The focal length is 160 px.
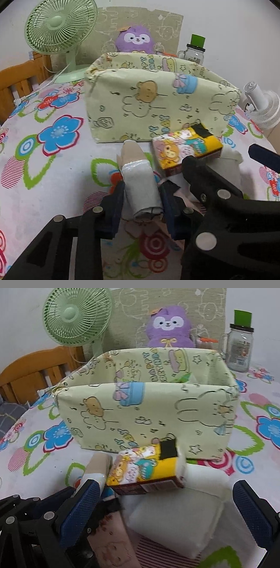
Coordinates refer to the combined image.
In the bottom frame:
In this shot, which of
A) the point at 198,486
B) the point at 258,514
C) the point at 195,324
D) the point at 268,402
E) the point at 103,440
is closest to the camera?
the point at 258,514

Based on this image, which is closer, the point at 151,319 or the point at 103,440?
the point at 103,440

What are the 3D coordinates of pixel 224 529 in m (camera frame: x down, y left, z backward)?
(0.097, -0.076, -0.114)

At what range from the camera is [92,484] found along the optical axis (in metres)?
0.10

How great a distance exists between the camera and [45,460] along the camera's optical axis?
0.737 feet

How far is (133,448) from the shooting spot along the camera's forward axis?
178mm

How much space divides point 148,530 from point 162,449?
78 mm

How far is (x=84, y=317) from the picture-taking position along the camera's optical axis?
324mm

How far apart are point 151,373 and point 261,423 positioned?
0.689 feet

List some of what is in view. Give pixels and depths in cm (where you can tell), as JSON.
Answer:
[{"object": "green desk fan", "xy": [77, 314], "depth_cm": 31.6}, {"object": "purple plush toy", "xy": [168, 327], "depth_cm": 39.6}, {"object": "wooden chair", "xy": [31, 371]}, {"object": "green lid", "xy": [242, 318], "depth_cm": 29.0}, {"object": "white soft pack", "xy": [177, 520], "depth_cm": 11.4}, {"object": "pale yellow cartoon fabric box", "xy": [146, 413], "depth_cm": 14.7}]

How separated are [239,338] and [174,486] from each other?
426mm

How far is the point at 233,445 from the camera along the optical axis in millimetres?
189

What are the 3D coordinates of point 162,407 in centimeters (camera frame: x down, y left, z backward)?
(-1.8, -2.0, -13.9)

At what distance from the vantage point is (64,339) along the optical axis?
37.4 centimetres

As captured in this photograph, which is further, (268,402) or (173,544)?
(268,402)

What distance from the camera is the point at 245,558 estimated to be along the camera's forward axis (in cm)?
8.4

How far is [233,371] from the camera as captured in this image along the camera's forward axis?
38.4 cm

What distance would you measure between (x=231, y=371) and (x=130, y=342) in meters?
0.38
